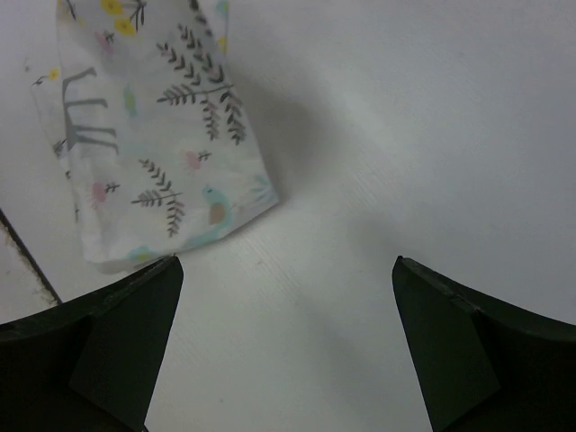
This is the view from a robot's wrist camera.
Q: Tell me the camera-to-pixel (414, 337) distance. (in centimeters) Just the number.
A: 12.2
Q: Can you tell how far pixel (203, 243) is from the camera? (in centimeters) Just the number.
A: 34.7
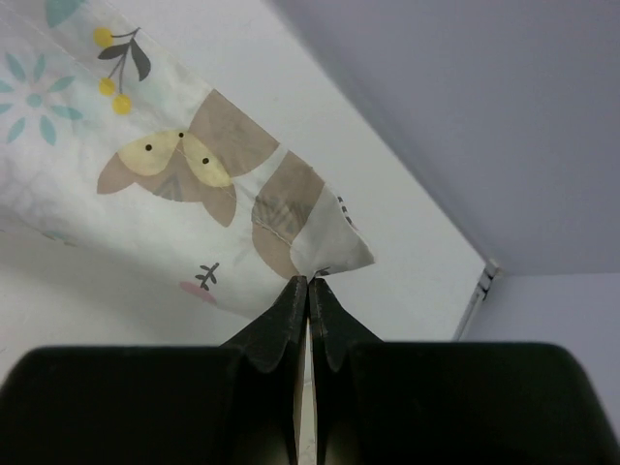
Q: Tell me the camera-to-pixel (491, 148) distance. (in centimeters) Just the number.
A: 50.0
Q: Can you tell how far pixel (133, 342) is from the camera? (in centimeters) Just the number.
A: 37.1
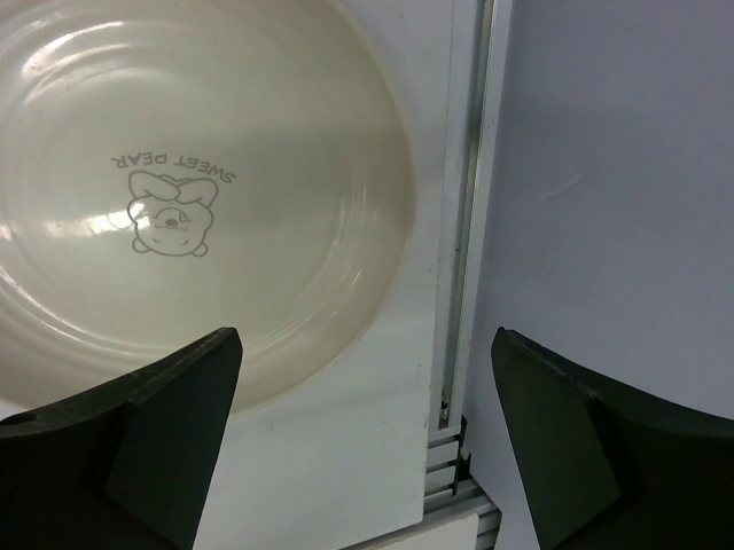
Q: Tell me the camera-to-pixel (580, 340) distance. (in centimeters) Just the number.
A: 24.3
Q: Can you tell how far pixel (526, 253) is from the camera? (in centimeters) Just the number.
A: 26.8
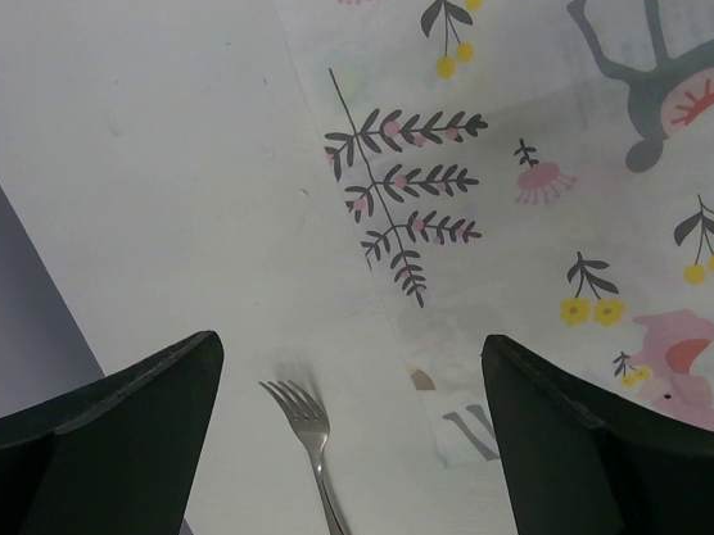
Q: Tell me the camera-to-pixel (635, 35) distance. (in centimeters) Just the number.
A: 18.3
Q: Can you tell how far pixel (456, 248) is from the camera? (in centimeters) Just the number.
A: 23.5
